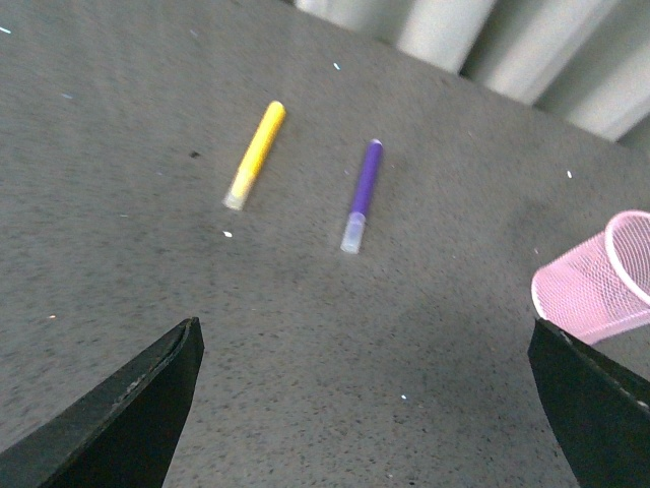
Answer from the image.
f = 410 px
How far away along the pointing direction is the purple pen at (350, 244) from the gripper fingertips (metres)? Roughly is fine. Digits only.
0.24
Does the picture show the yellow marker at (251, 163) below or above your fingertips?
above
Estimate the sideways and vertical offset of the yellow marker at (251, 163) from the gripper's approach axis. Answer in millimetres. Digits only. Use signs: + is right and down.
[-76, 48]
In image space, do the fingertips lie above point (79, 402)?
yes
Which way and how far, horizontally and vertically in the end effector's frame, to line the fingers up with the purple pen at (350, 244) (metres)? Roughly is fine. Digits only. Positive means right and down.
[0.01, 0.11]
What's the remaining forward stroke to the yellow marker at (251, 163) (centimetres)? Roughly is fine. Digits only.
28
